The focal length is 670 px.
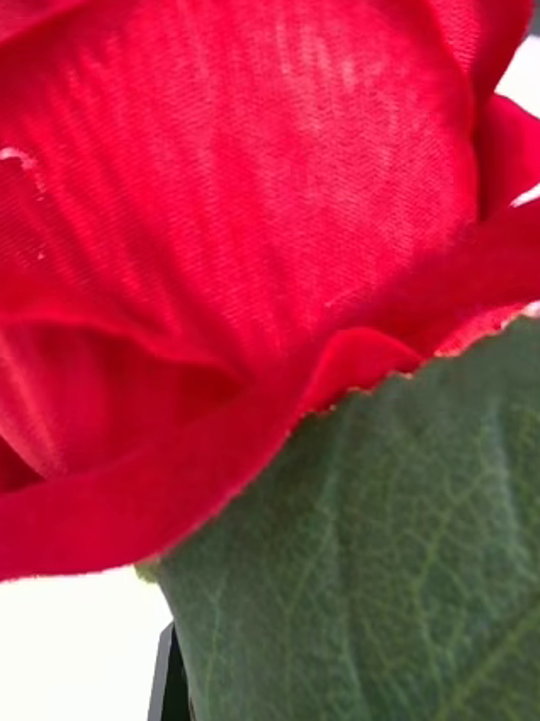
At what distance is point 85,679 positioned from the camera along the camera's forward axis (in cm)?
29.1

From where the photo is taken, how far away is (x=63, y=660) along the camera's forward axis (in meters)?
0.290

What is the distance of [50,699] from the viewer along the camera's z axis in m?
0.285

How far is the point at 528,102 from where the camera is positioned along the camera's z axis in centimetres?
44.9

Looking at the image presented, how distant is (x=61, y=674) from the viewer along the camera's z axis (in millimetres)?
289

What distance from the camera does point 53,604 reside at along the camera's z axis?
0.959ft

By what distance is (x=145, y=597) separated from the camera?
1.007 feet
